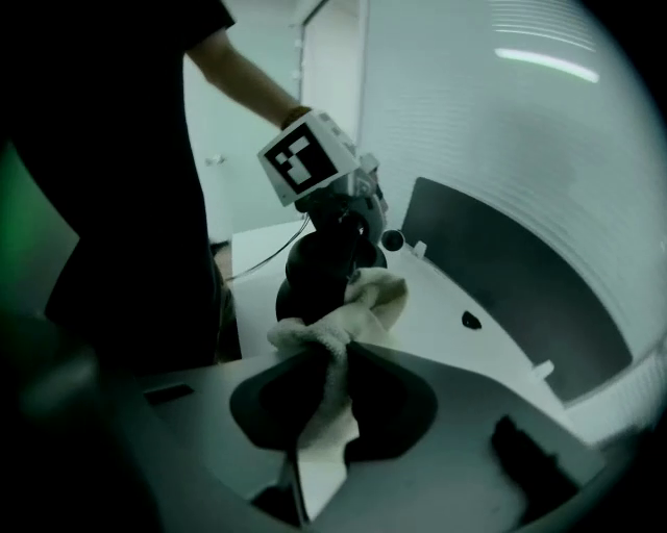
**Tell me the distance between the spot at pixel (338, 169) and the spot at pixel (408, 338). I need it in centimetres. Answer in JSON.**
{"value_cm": 33.0}

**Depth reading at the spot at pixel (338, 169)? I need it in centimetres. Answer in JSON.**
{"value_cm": 13.2}

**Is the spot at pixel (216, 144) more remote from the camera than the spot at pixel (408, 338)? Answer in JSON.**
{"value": true}

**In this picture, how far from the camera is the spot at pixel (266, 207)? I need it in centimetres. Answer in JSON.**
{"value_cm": 156.9}

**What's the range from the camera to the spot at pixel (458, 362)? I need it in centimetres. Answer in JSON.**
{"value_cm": 25.0}

